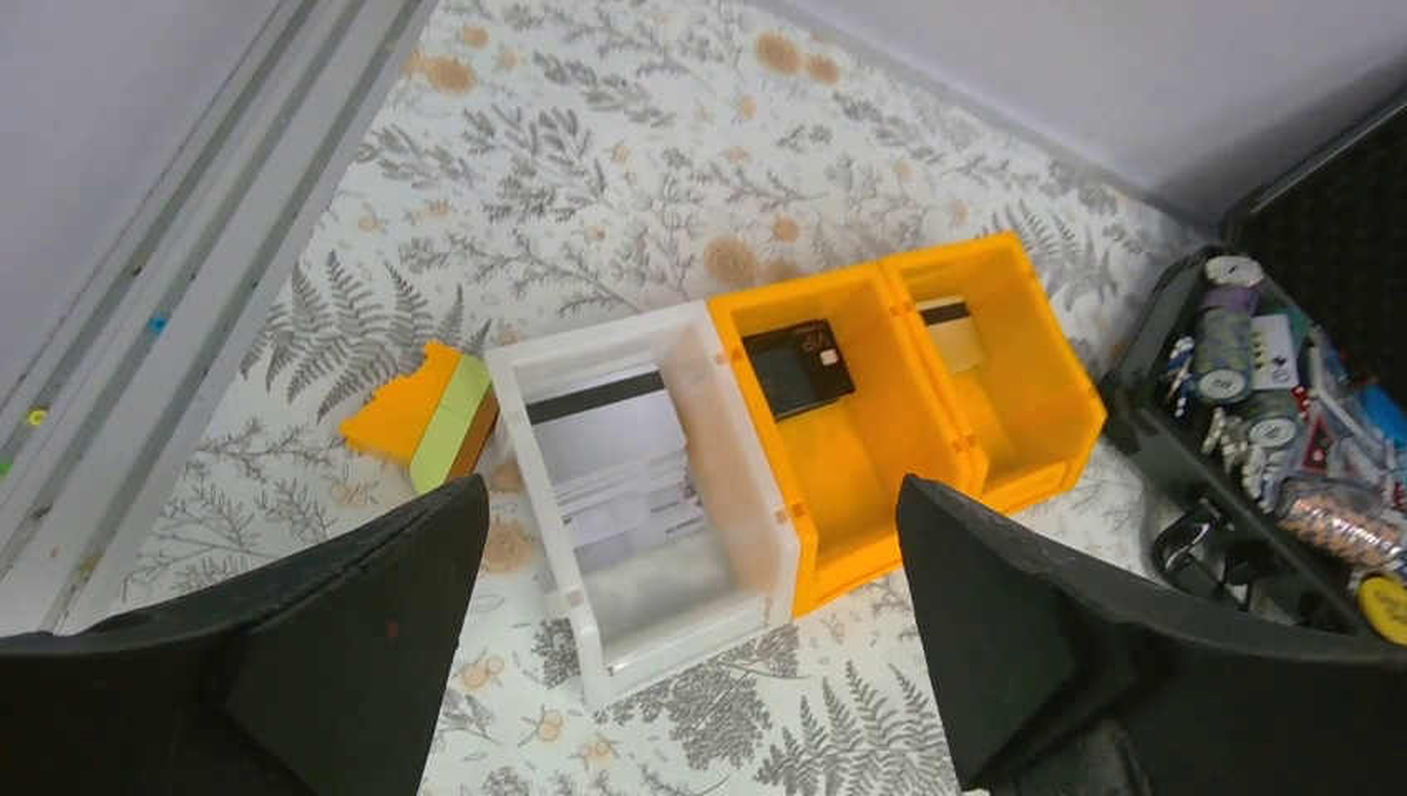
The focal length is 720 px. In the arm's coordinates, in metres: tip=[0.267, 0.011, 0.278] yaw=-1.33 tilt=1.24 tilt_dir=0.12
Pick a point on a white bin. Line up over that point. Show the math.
White bin: at (661, 609)
Spot straight below the gripper: (563, 583)
Error right in the image ≈ 0.067 m
Error up in the image ≈ -0.005 m
Image right, in the arm's axes = (cos(yaw), sin(yaw)) = (cos(-1.33), sin(-1.33)) = (0.238, -0.971)
Image up, in the arm's axes = (-sin(yaw), cos(yaw)) = (0.971, 0.238)
Move = error right · image right + error up · image up = 0.067 · (0.238, -0.971) + (-0.005) · (0.971, 0.238) = (0.011, -0.066) m
New position = tip + move = (0.267, 0.011) + (0.011, -0.066) = (0.278, -0.055) m
Distance to move = √(0.011² + (-0.066)²) = 0.067 m
Lined up to begin with (within 0.02 m)? 0.067 ≥ 0.02, so no
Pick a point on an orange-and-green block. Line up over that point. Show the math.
Orange-and-green block: at (422, 427)
Spot straight below the gripper: (563, 583)
Error right in the image ≈ -0.071 m
Error up in the image ≈ 0.080 m
Image right, in the arm's axes = (cos(yaw), sin(yaw)) = (cos(-1.33), sin(-1.33)) = (0.238, -0.971)
Image up, in the arm's axes = (-sin(yaw), cos(yaw)) = (0.971, 0.238)
Move = error right · image right + error up · image up = -0.071 · (0.238, -0.971) + 0.080 · (0.971, 0.238) = (0.061, 0.088) m
New position = tip + move = (0.267, 0.011) + (0.061, 0.088) = (0.328, 0.099) m
Distance to move = √(0.061² + 0.088²) = 0.107 m
Lined up to begin with (within 0.02 m)? 0.107 ≥ 0.02, so no
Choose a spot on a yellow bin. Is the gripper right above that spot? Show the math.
Yellow bin: at (842, 451)
Spot straight below the gripper: (563, 583)
Error right in the image ≈ 0.187 m
Error up in the image ≈ 0.098 m
Image right, in the arm's axes = (cos(yaw), sin(yaw)) = (cos(-1.33), sin(-1.33)) = (0.238, -0.971)
Image up, in the arm's axes = (-sin(yaw), cos(yaw)) = (0.971, 0.238)
Move = error right · image right + error up · image up = 0.187 · (0.238, -0.971) + 0.098 · (0.971, 0.238) = (0.140, -0.158) m
New position = tip + move = (0.267, 0.011) + (0.140, -0.158) = (0.407, -0.147) m
Distance to move = √(0.140² + (-0.158)²) = 0.211 m
Lined up (within 0.02 m)? 0.211 ≥ 0.02, so no
